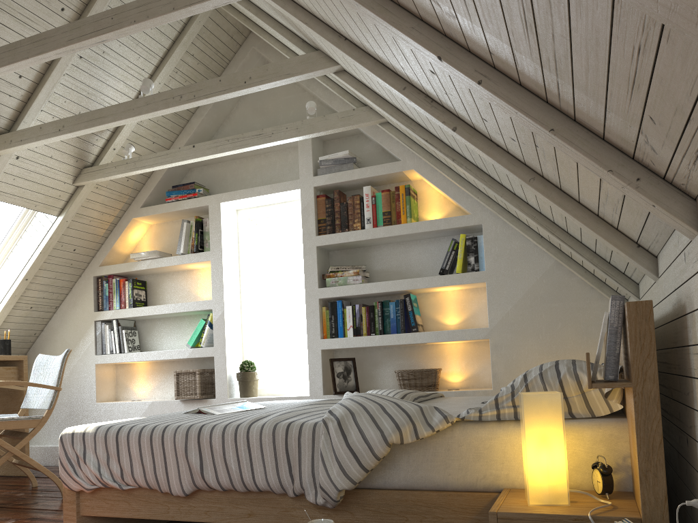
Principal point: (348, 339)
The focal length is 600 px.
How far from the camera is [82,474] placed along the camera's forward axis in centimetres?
200

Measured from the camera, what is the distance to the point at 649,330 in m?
1.21

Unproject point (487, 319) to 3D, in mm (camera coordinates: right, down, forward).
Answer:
(826, -117, 3570)

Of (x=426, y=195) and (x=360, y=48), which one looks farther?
(x=426, y=195)

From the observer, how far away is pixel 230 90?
8.88 feet

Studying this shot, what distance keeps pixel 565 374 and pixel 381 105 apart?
4.78ft

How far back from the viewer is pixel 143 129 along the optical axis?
12.9 feet

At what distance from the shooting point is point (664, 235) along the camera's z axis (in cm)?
132

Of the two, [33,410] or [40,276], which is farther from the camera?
[33,410]

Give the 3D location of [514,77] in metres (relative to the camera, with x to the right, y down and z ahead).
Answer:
(0.30, -0.48, 1.09)

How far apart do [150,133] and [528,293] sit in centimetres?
267

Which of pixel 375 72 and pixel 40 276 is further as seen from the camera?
pixel 40 276

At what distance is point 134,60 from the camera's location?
11.6ft

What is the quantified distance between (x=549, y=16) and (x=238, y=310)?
140 inches

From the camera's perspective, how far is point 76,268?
441cm

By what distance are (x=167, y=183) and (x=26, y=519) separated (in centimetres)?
255

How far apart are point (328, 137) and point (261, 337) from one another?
1439mm

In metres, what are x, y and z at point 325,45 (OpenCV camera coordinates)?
(-0.09, -1.15, 2.35)

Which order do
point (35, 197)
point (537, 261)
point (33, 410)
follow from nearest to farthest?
point (537, 261) → point (35, 197) → point (33, 410)

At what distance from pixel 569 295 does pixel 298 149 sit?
1904mm

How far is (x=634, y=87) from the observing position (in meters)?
0.79

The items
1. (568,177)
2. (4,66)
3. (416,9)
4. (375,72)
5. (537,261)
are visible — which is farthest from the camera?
(537,261)

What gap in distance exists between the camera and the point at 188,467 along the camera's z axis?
6.03 ft
